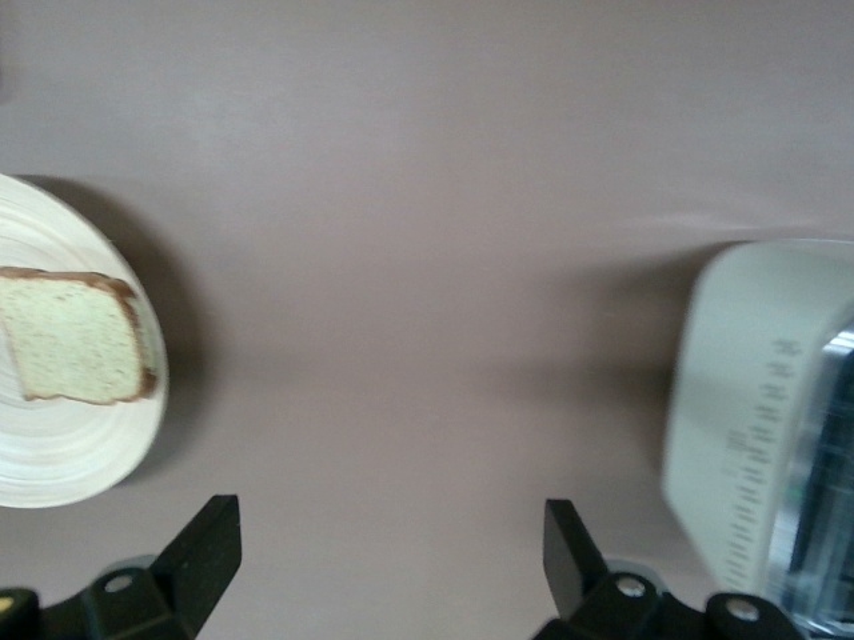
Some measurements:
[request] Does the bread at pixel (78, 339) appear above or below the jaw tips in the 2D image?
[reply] above
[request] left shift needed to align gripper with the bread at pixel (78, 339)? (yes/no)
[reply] yes
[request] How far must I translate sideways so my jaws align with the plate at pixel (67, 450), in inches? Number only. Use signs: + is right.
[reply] -12.6
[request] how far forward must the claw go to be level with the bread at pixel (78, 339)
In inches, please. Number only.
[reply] 10.2
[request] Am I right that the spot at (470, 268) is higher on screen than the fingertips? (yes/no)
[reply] yes
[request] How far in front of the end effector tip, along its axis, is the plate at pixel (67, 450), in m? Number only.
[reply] 0.300
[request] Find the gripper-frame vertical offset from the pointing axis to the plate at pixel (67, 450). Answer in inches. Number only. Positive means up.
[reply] -3.7
